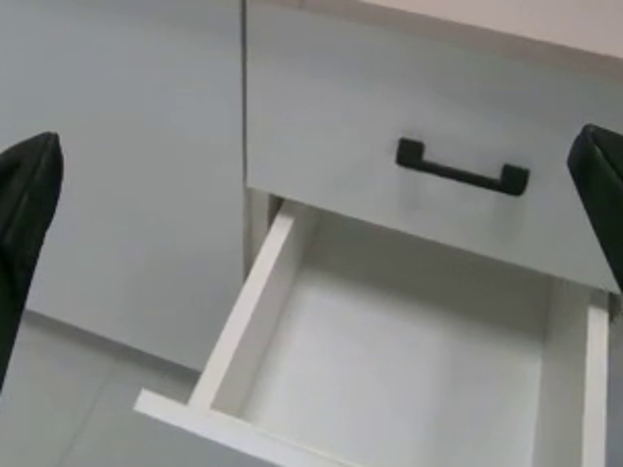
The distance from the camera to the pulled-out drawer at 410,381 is 725 millimeters.
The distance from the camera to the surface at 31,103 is 643 millimeters.
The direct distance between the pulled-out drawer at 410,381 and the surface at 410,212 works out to 213 millimeters.
